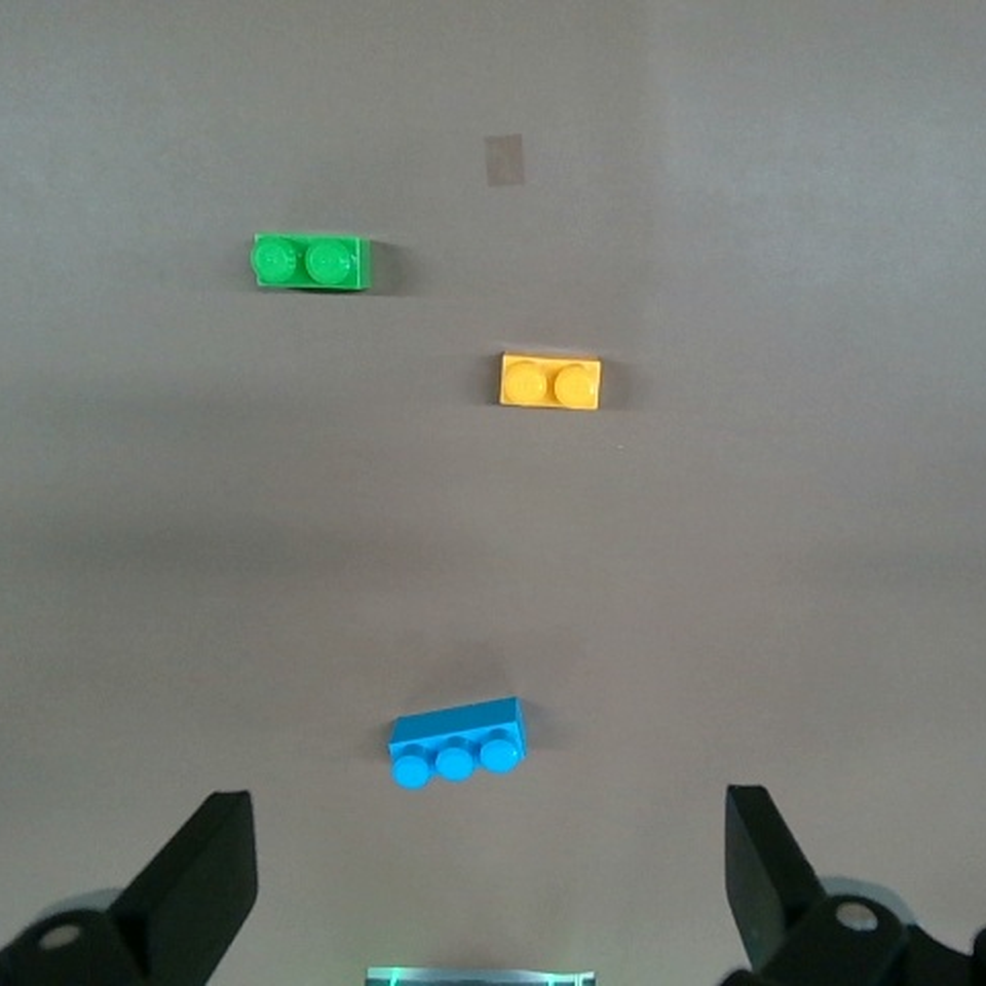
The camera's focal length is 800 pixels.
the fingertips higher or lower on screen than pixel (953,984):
higher
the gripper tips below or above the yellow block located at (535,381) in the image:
below
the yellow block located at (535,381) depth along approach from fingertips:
0.350 metres
